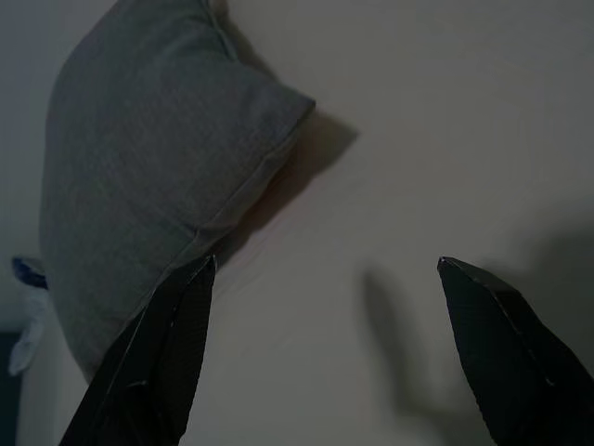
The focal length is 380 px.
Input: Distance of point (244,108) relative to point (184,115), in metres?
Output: 0.04 metres
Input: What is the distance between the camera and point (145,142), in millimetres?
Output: 233 millimetres
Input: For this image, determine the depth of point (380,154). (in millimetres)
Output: 204 millimetres
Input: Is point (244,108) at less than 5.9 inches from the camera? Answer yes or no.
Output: no
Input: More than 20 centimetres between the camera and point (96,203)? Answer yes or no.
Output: yes
